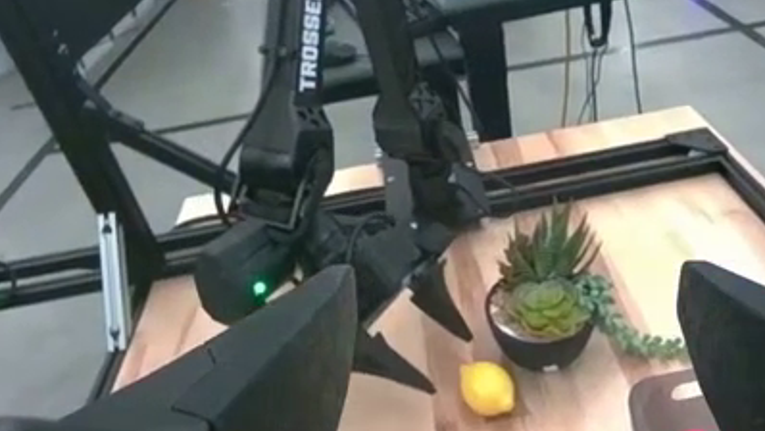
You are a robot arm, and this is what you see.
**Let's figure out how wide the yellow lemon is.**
Around 4.4 centimeters

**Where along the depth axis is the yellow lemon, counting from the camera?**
Around 53.3 centimeters

